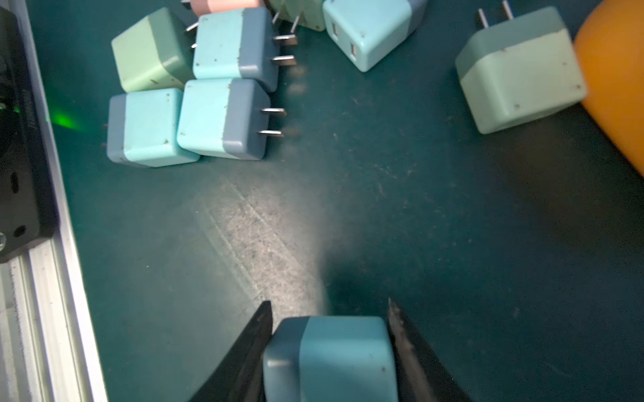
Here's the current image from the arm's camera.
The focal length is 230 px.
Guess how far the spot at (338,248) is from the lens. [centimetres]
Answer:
13.8 cm
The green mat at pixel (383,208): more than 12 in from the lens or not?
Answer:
No
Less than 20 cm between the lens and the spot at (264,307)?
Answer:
Yes
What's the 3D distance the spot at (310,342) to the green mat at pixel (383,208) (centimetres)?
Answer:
8.4 cm
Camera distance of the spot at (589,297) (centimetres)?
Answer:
11.6 cm
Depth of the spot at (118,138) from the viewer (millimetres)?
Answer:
142 mm
